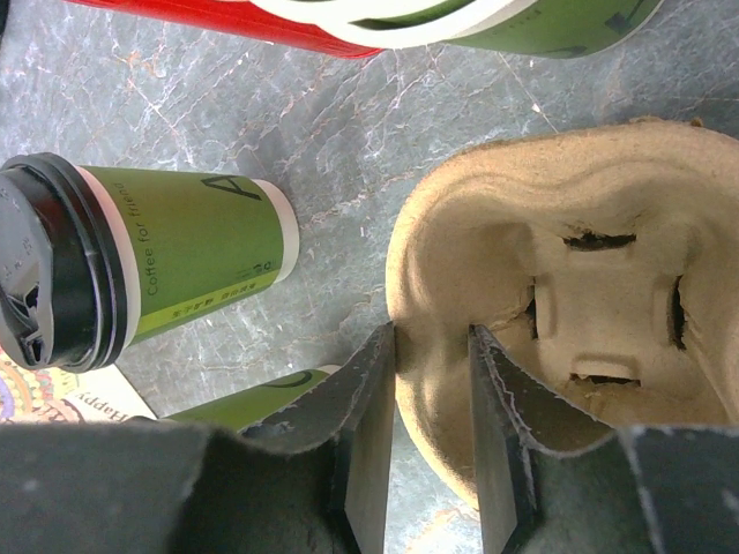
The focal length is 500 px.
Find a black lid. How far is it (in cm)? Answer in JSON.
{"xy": [43, 239], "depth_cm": 17.3}
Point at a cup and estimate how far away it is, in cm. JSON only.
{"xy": [121, 251], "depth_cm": 18.6}
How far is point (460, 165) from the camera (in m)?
0.129
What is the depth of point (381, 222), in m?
0.243
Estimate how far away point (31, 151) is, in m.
0.433
